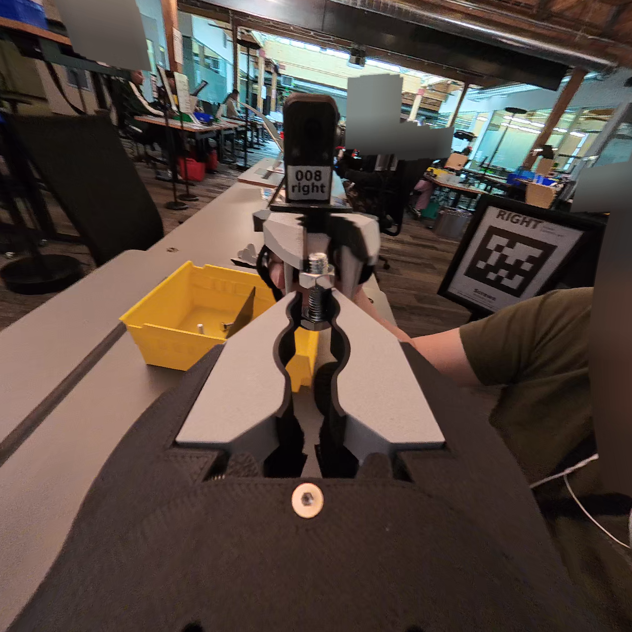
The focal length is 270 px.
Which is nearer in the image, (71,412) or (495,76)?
(71,412)

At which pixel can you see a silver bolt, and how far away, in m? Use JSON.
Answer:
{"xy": [317, 304], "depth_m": 0.131}

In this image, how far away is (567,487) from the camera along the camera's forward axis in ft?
1.011

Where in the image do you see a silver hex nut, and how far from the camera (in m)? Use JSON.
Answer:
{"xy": [316, 277], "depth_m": 0.122}

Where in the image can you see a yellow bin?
[164,328]

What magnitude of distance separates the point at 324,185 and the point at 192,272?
40.7cm

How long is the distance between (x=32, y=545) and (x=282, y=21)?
6655mm

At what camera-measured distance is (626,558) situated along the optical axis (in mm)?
251

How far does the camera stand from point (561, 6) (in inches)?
155.98

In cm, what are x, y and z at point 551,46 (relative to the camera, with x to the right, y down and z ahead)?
(378.9, -433.5, 427.2)

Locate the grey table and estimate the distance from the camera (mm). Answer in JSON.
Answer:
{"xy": [68, 359], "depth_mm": 431}

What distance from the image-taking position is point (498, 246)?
695 mm

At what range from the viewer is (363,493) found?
51mm

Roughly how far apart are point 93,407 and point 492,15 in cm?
682.0

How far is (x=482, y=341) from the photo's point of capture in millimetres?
403

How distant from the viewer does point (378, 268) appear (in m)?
2.719

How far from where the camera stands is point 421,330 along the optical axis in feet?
6.412

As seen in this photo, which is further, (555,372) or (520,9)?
(520,9)

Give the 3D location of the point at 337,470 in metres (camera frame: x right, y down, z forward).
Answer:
(0.030, 0.214, 0.368)

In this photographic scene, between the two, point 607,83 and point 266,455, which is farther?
point 607,83

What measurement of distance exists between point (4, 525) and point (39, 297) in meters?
1.840
